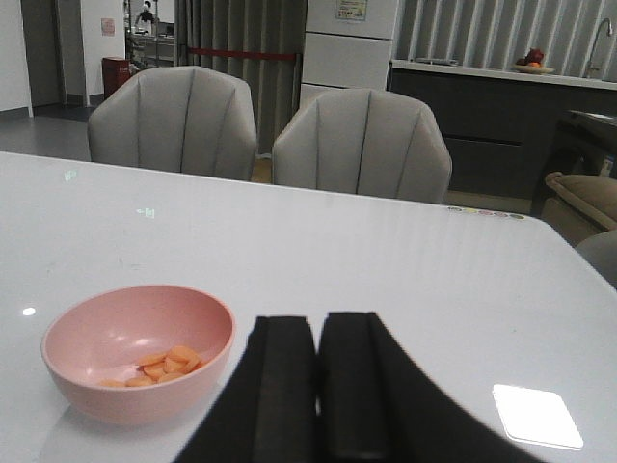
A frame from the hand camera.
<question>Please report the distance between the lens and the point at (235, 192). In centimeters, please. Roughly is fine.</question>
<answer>86cm</answer>
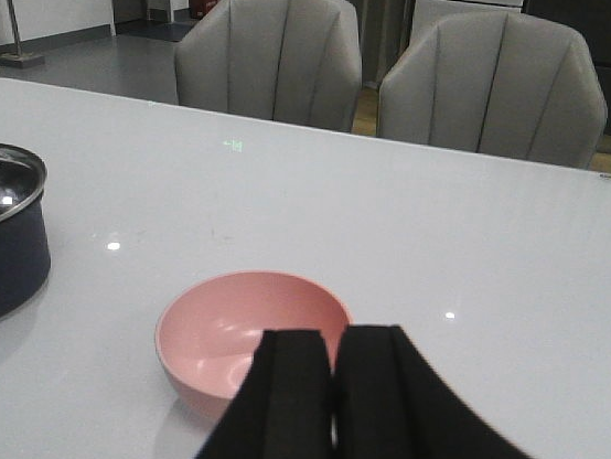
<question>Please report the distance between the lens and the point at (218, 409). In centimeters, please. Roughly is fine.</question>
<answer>32cm</answer>
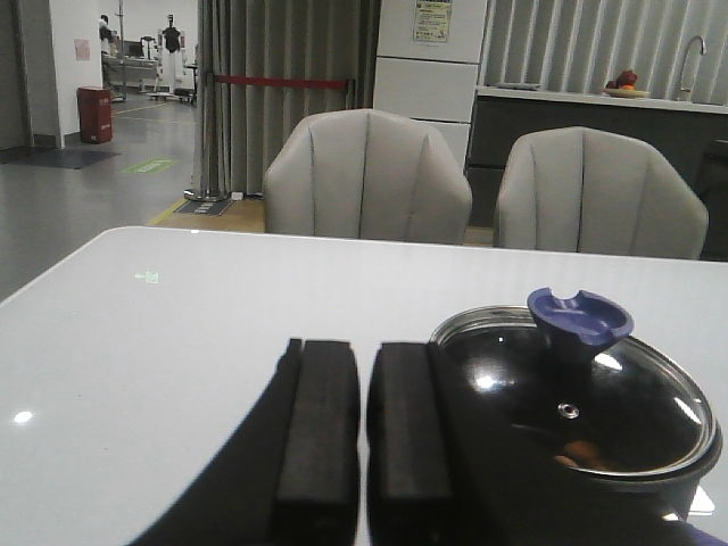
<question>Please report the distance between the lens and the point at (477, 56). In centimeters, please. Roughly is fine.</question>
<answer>309cm</answer>
